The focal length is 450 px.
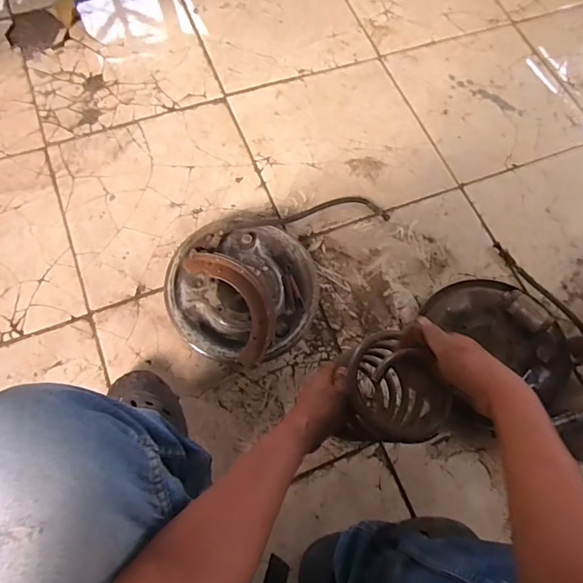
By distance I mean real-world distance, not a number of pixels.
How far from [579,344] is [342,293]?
47.2 cm

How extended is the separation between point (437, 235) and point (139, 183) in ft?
2.081

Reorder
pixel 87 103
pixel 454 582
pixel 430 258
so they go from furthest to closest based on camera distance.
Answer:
pixel 87 103, pixel 430 258, pixel 454 582

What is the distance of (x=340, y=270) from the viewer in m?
0.889

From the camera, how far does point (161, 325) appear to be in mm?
816

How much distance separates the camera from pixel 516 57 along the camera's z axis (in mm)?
1135

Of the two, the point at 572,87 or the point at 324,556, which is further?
the point at 572,87

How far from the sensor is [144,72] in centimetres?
104.0

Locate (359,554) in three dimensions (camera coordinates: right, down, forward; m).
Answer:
(0.092, 0.353, 0.599)

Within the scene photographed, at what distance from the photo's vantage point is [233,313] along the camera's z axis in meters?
0.803

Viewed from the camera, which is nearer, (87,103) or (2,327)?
(2,327)

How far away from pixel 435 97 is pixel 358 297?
0.558 meters

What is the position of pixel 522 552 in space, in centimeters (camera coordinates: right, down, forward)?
(18.4, 20.7, 35.4)

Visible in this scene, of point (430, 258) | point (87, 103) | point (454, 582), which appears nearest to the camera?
point (454, 582)

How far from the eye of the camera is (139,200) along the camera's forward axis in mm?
920

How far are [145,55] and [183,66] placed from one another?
0.098 metres

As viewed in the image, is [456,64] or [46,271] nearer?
[46,271]

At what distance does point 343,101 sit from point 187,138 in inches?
14.72

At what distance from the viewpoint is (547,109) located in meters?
1.084

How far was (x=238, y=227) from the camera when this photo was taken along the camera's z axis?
829 mm

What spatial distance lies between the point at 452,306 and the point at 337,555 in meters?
0.471

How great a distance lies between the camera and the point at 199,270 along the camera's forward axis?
0.805m

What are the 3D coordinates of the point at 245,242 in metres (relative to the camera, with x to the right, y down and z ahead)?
(-0.087, -0.093, 0.846)
